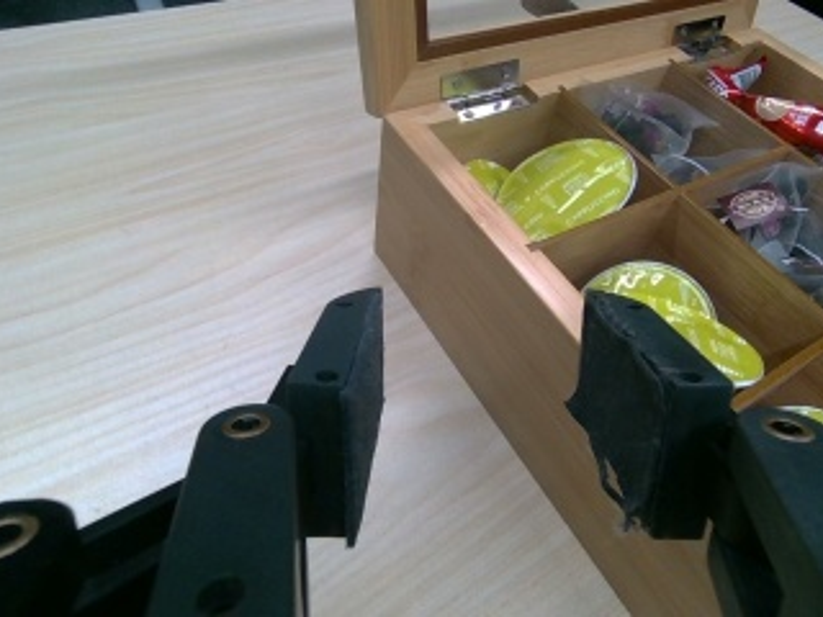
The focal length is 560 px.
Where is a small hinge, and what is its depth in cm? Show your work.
Location: (484, 91)
Opposite edges: (480, 67), (492, 114)
Size in the image = √((492 - 480)² + (114 - 67)²) = 49 px
Actual size ≈ 2.0 cm
Distance from the camera = focal length × actual size / size in the image = 560 × 2.0 / 49 = 22.9 cm
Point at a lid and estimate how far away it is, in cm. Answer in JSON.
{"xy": [412, 52], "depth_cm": 20.3}
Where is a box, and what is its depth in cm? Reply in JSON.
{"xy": [492, 284], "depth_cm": 18.2}
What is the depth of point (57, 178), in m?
0.270
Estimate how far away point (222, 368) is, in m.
0.218
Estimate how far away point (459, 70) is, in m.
0.217
